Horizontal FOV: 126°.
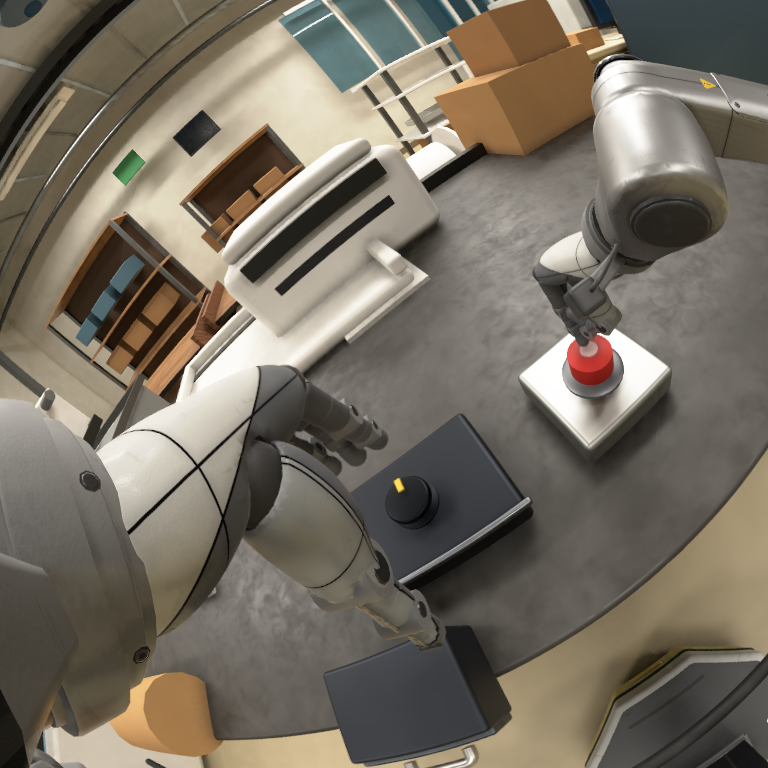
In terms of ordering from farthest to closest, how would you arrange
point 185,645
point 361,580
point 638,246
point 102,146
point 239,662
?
point 102,146 → point 185,645 → point 239,662 → point 638,246 → point 361,580

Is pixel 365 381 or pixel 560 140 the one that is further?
pixel 560 140

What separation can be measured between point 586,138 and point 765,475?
1260 millimetres

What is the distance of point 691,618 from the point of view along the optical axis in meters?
0.577

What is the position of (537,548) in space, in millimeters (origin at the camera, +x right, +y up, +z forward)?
(172, -185, 336)

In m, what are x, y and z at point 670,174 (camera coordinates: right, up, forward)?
(0.133, 0.097, 0.102)

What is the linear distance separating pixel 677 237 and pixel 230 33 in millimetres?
6985

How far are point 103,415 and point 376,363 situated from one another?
8.055 meters

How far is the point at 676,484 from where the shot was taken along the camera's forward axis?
0.901ft

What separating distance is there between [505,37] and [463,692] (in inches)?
57.48

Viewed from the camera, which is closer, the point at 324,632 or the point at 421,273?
the point at 324,632

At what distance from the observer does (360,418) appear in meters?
0.186

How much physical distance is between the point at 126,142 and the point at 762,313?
7158 mm

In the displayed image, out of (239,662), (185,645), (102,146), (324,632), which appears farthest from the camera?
(102,146)

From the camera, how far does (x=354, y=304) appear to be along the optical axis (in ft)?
2.656

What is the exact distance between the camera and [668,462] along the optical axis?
293 mm

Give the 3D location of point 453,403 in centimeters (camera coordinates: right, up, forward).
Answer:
(10.7, -3.0, 53.1)

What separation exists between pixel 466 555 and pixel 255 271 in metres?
0.776

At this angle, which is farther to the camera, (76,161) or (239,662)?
(76,161)

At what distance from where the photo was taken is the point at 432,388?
22.64 inches

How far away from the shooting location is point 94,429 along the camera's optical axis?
1.942 metres

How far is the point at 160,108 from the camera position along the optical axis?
362.1 centimetres

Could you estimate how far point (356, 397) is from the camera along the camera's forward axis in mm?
676
